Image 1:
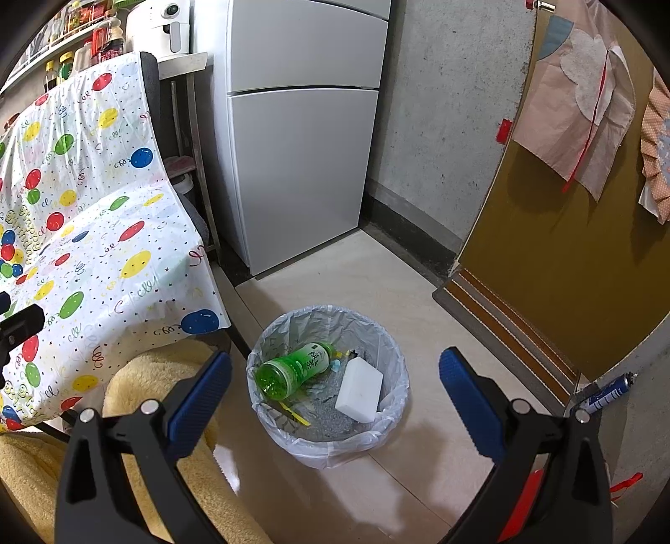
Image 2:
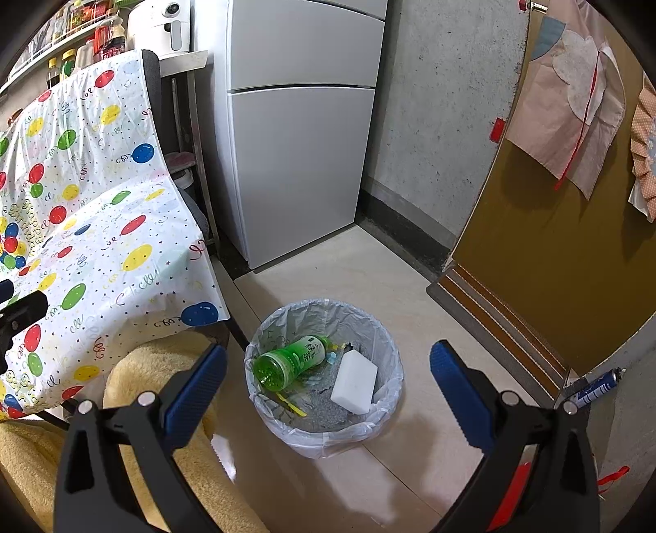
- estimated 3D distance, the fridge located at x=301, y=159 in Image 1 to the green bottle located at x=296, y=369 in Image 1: 56 centimeters
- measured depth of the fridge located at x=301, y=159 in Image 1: 67 centimeters
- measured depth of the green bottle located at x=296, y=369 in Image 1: 41 centimeters
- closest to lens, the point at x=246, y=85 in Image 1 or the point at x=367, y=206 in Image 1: the point at x=246, y=85 in Image 1
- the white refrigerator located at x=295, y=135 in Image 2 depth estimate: 61 centimeters
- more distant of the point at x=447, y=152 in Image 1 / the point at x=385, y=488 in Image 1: the point at x=447, y=152 in Image 1
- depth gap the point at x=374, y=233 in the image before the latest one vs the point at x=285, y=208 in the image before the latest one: 33 centimeters
